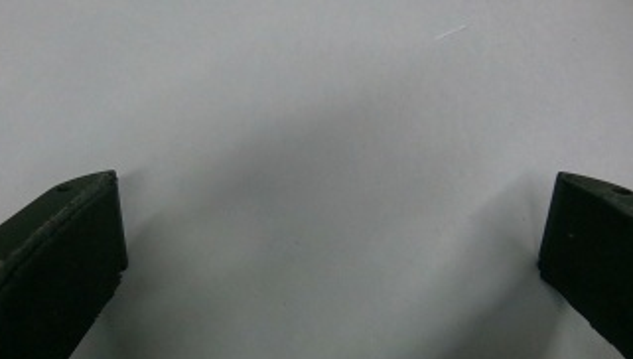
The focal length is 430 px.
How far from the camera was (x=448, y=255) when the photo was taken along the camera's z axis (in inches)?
4.12

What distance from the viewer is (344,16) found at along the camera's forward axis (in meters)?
0.129

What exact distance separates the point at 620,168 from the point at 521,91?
0.031 m

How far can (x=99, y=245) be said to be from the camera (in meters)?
0.077

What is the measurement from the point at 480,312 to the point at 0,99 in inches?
5.40

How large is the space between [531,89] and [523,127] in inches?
0.51

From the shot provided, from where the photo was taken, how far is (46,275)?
0.062 meters

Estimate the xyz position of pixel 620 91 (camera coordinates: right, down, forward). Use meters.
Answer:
(0.085, -0.025, 0.123)

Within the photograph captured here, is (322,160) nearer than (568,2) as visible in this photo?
Yes

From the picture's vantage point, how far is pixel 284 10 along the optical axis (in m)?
0.129

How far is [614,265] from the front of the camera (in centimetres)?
7.4

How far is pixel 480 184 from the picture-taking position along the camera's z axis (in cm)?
11.1

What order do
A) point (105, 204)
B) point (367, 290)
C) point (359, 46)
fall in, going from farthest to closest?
1. point (359, 46)
2. point (367, 290)
3. point (105, 204)

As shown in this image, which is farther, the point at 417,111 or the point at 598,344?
the point at 417,111

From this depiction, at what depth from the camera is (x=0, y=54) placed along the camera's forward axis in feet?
0.394

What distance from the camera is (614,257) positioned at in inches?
2.92

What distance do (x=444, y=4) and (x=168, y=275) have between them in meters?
0.112

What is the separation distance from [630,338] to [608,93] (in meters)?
0.077

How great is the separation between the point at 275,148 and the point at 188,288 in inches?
1.60

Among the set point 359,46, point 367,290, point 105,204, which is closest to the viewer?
point 105,204

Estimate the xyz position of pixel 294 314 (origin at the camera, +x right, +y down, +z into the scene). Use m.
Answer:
(-0.005, 0.030, 0.098)

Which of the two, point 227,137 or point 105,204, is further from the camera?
point 227,137

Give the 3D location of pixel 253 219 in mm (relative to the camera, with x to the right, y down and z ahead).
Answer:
(-16, 10, 105)
